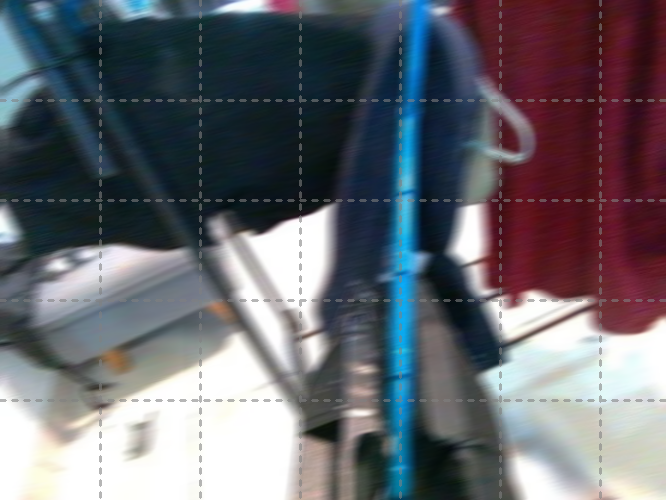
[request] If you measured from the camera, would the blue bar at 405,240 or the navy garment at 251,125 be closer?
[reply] the blue bar
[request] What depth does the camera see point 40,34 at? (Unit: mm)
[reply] 293 mm
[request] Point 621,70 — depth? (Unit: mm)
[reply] 450 mm
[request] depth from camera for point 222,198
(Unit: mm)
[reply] 384 mm
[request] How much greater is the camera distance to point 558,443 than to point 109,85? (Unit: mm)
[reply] 414 mm
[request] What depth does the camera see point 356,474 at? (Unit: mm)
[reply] 60 mm
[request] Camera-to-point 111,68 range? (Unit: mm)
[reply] 310 mm
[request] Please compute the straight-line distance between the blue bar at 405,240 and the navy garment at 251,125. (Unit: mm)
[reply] 286 mm
